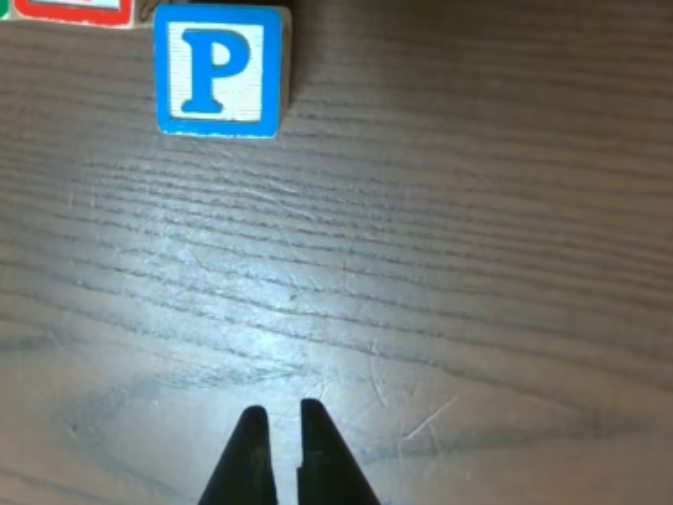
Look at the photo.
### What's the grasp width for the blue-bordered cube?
Around 0.031 m.

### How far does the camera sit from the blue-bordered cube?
Around 0.134 m.

